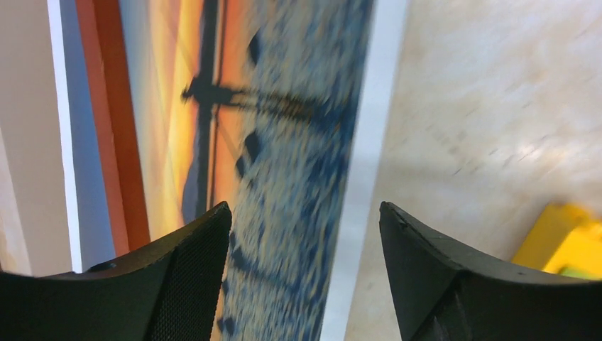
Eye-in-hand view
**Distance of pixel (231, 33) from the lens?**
Roughly 19.3 centimetres.

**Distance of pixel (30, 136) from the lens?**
Roughly 31.5 centimetres.

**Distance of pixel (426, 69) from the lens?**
Roughly 15.3 centimetres.

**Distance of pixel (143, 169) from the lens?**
Roughly 25.0 centimetres.

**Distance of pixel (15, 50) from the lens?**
Roughly 29.2 centimetres.

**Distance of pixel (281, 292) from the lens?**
Roughly 21.9 centimetres.

